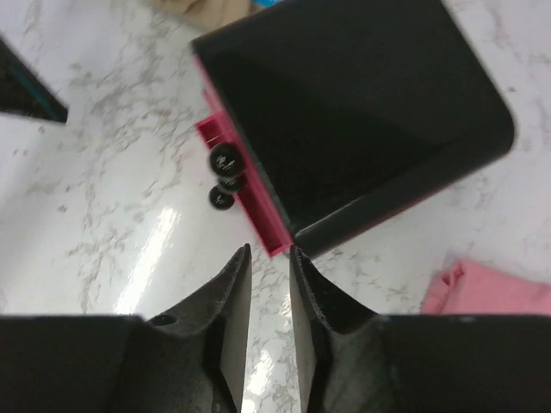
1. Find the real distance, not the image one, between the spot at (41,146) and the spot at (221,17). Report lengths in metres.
Approx. 0.274 m
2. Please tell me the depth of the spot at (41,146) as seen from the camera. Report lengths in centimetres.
Approx. 41.5 cm
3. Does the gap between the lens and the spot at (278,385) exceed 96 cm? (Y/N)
N
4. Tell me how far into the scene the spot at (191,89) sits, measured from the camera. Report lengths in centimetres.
Approx. 43.2 cm
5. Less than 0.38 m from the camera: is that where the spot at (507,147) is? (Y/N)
Y
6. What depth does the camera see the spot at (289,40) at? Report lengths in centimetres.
Approx. 24.9 cm
